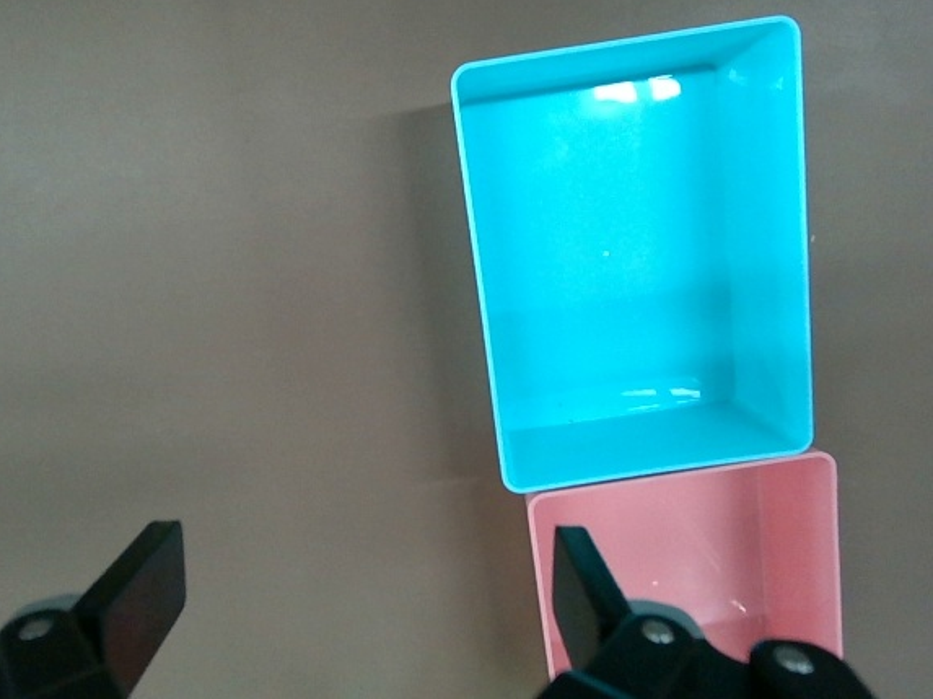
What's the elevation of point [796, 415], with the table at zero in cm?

Point [796, 415] is 8.6 cm above the table.

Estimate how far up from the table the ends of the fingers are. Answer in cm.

The fingertips are 40.3 cm off the table.

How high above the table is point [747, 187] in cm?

Measured up from the table, point [747, 187] is at 3.4 cm.

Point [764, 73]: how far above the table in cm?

Point [764, 73] is 6.3 cm above the table.

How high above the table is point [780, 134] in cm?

Measured up from the table, point [780, 134] is at 8.0 cm.

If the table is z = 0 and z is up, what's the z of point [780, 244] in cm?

Relative to the table, the height of point [780, 244] is 7.6 cm.

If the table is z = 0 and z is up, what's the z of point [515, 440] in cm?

Measured up from the table, point [515, 440] is at 1.9 cm.

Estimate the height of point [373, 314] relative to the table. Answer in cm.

Measured up from the table, point [373, 314] is at 0.0 cm.

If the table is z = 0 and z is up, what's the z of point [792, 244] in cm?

Measured up from the table, point [792, 244] is at 8.9 cm.

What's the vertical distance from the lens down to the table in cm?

The camera is 55.5 cm above the table.

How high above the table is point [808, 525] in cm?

Point [808, 525] is 6.5 cm above the table.

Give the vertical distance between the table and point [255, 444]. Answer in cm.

Point [255, 444] is 0.0 cm above the table.

